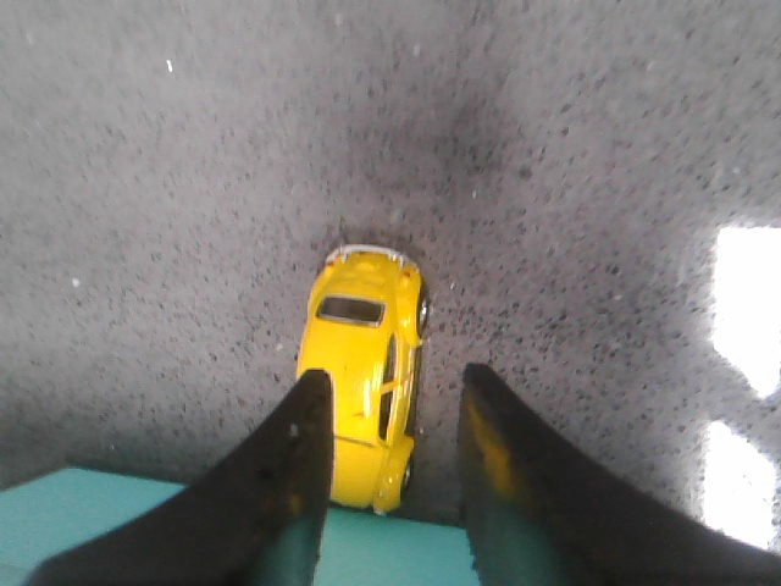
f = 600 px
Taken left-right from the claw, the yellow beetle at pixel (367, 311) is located 0.7 cm left.
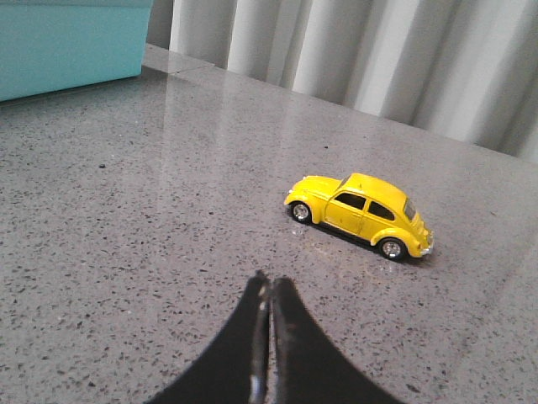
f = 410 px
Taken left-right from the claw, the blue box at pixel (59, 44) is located 20.8 cm left.
